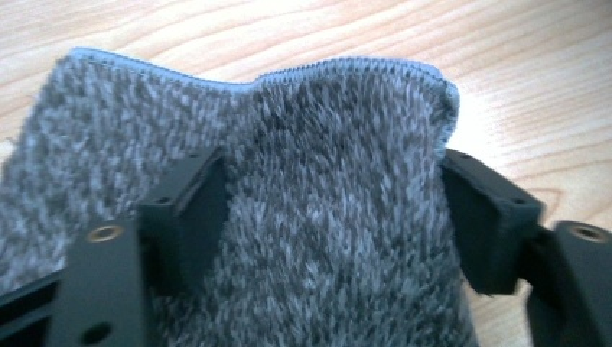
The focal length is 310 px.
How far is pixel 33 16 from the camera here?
14.8cm

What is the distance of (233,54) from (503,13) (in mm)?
123

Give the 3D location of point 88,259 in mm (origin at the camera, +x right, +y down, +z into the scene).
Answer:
(-44, 17, 62)

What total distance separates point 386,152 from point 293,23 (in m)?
0.086

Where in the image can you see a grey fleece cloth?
(289, 217)

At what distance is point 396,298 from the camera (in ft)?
0.256

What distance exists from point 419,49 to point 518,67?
41 millimetres

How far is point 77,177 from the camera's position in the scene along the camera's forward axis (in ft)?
0.310

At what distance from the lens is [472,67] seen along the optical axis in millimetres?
130

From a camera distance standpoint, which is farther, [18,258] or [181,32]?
[181,32]

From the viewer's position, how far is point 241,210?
9.2 cm

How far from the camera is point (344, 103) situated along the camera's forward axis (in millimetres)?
94

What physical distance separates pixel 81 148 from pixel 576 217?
0.163 meters

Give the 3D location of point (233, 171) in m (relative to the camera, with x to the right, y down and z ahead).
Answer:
(-0.023, -0.001, 0.097)

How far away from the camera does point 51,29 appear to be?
0.474 ft

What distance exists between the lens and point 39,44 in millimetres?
141

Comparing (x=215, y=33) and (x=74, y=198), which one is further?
(x=215, y=33)

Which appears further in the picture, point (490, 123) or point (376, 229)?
point (490, 123)
